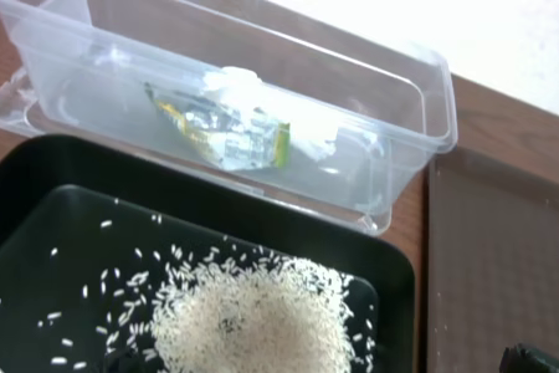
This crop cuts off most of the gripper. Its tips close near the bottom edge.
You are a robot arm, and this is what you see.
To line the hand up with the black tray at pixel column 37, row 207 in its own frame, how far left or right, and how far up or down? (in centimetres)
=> 19.2 cm to the left; 3.6 cm down
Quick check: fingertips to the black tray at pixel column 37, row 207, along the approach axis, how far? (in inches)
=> about 7.0 in
